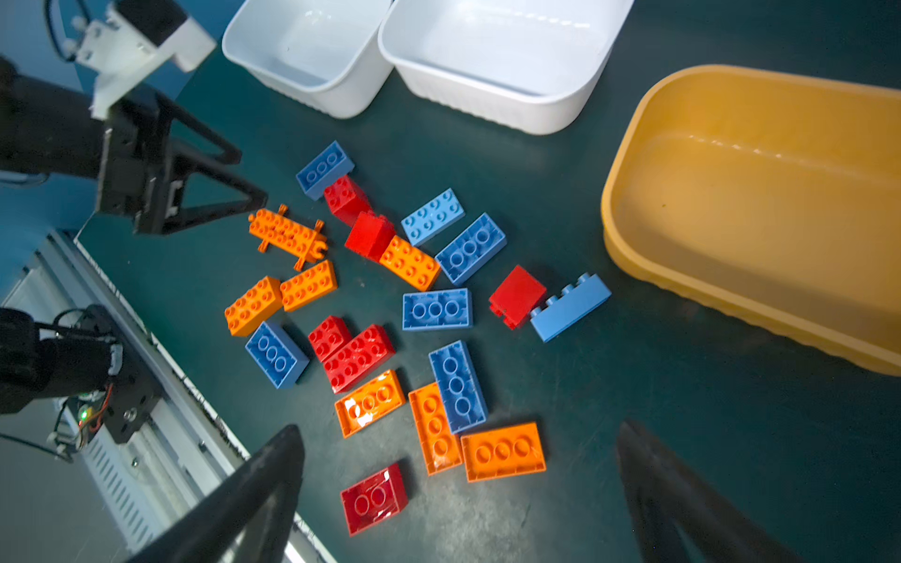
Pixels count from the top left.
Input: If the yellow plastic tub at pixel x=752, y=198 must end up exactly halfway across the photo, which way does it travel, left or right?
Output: left
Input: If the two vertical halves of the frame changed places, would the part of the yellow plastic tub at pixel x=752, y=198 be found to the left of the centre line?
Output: yes
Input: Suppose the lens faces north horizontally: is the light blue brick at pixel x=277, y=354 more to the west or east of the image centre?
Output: west
